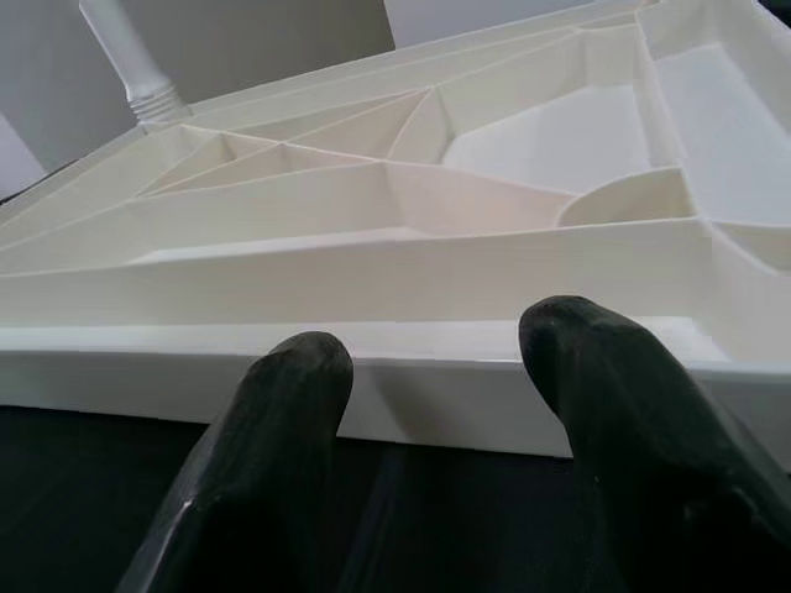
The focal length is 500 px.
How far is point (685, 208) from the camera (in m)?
0.116
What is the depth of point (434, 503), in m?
0.116
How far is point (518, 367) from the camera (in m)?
0.101
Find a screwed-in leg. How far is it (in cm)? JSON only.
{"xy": [262, 487], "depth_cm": 6.0}
